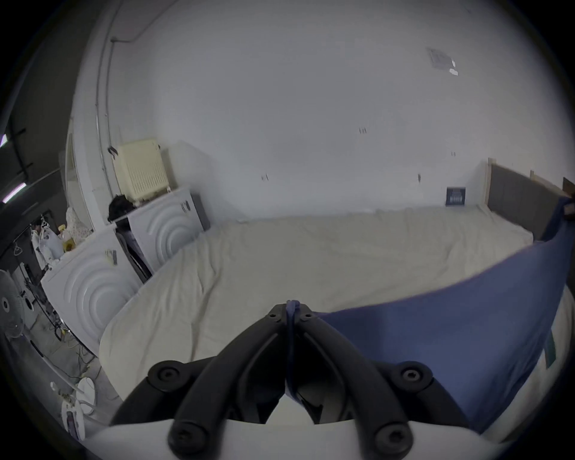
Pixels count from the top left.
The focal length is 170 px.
**which is nearer, point (232, 186) or point (148, 312)**
Point (148, 312).

**which is nearer, point (331, 310) or point (168, 226)**
Point (331, 310).

**which is nearer, point (373, 217) or point (225, 150)**
Point (373, 217).

**what depth is point (332, 203) at
Measure in metres.**
Around 1.039 m.

**How far would I have to move to get from point (373, 217) to point (232, 186) in a straight line in metres?**
Around 0.962 m.

**Give an estimate of the distance between point (168, 226) and point (148, 312). Measure in metres.**
Around 0.647 m.

